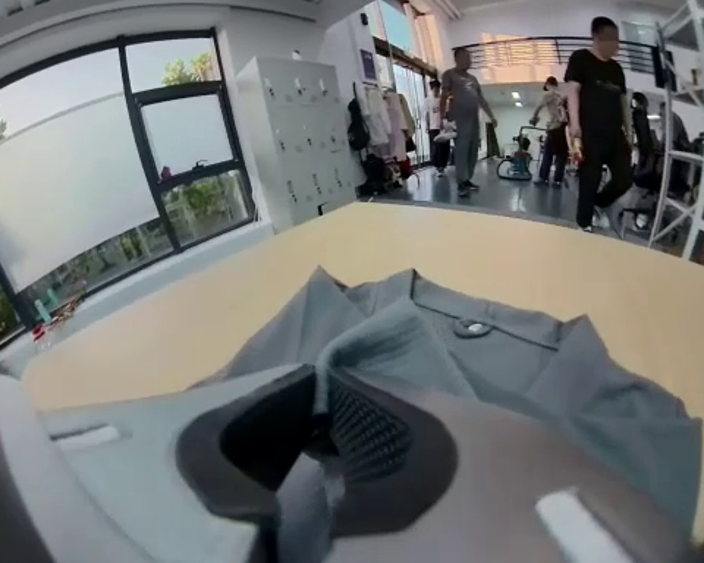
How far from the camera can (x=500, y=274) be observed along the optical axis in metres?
0.286

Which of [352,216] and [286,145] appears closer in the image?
[352,216]

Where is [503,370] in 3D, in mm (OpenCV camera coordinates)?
(126, 75, 164)

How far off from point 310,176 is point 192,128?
126.6 centimetres

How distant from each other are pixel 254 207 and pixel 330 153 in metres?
1.014

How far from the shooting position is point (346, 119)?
2349 millimetres

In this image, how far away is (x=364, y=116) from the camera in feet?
7.574

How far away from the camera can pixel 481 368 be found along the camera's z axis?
0.170 m

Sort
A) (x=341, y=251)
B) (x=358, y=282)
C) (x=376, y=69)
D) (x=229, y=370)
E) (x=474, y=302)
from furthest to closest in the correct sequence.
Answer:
(x=376, y=69)
(x=341, y=251)
(x=358, y=282)
(x=474, y=302)
(x=229, y=370)

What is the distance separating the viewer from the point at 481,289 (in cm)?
26.8

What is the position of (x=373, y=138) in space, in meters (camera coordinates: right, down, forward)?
(0.310, -1.795, 2.465)

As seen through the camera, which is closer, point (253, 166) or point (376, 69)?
point (253, 166)

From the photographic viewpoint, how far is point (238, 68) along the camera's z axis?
1307 millimetres

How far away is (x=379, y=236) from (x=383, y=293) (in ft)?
0.753

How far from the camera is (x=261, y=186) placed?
191.2 cm

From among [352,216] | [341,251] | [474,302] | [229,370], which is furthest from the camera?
[352,216]

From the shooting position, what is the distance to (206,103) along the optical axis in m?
1.438

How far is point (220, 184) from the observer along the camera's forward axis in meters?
1.903

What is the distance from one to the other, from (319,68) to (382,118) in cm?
110.4

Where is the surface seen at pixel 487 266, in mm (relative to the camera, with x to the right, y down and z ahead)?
(203, -19, 309)

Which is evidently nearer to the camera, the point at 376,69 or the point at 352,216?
the point at 352,216

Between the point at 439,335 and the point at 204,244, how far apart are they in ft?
7.476

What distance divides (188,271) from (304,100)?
1868 millimetres
